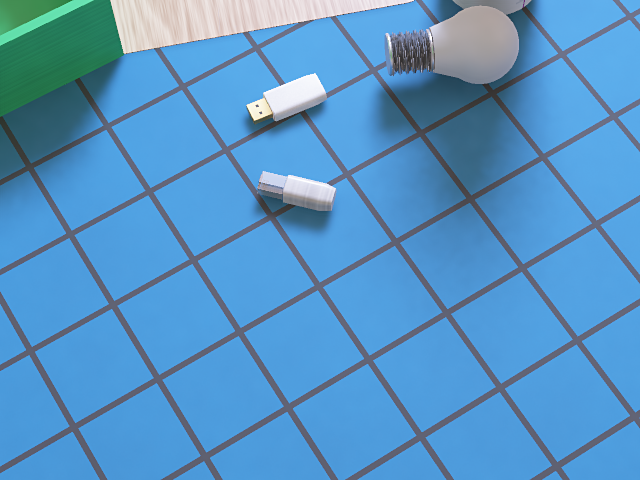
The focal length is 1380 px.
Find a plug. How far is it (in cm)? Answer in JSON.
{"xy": [288, 99], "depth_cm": 80.7}
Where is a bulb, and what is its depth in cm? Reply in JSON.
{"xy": [458, 47], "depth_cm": 78.8}
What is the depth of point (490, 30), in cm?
78.4
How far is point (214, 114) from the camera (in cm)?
81.3
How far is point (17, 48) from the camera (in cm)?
76.9
